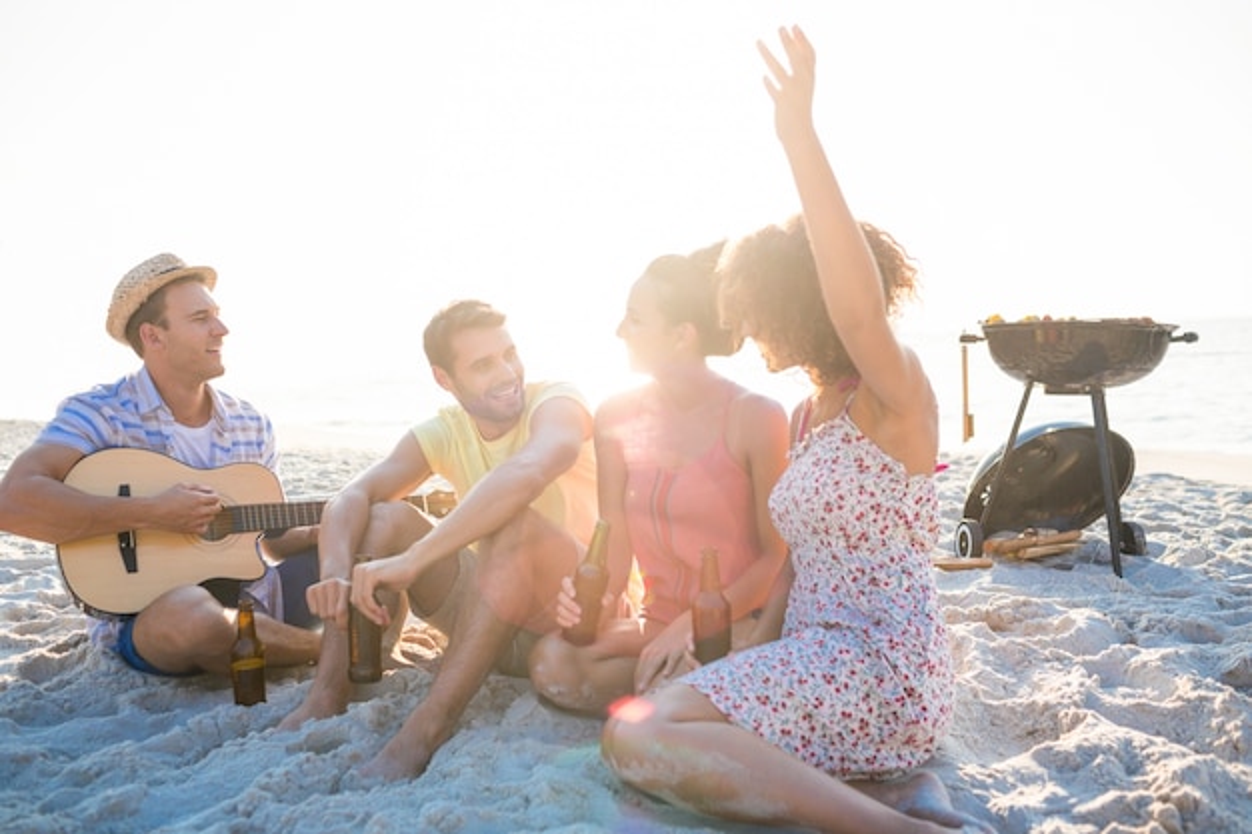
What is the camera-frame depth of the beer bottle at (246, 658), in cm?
335.7
